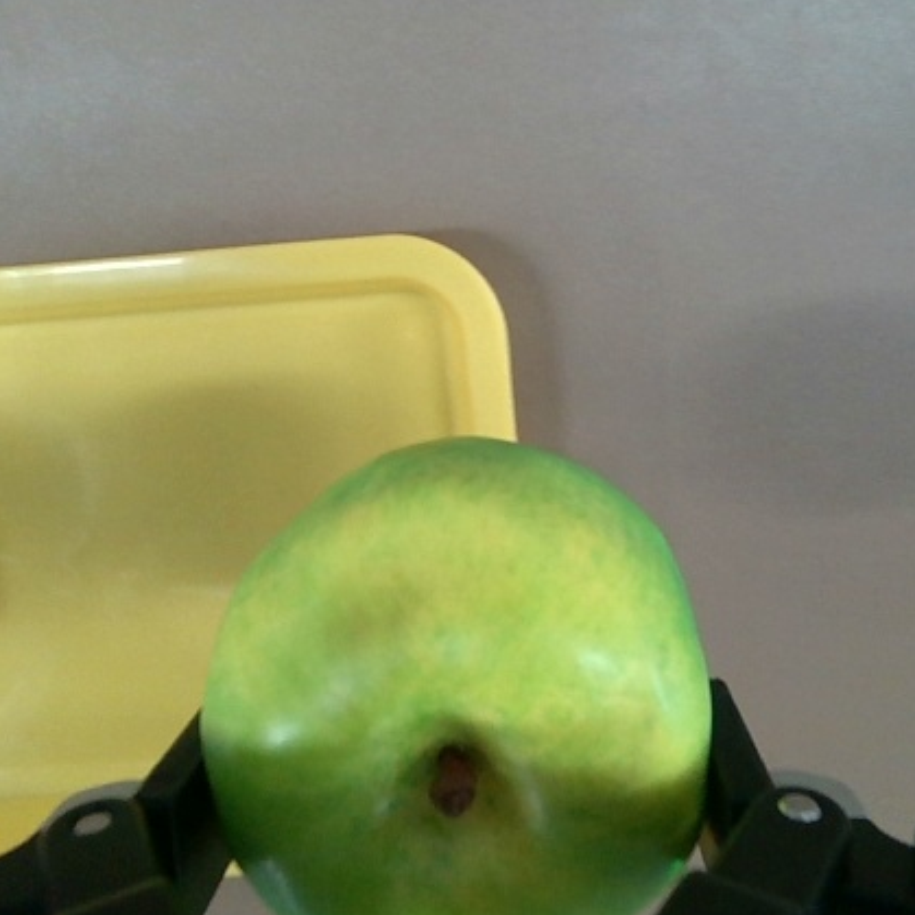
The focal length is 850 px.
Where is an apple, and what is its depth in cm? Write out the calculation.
Position in the image: (457, 713)
Endpoints: (208, 679), (706, 679)
Span in pixels = 706 - 208 = 498 px
Actual span: about 7.4 cm
Distance from the camera = focal length * actual span / span in pixels = 850 * 7.4 / 498 = 12.6 cm
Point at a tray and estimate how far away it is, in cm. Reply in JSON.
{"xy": [73, 442], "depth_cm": 33.0}
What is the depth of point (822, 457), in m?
0.328
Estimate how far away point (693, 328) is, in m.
0.314
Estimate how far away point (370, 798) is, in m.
0.116
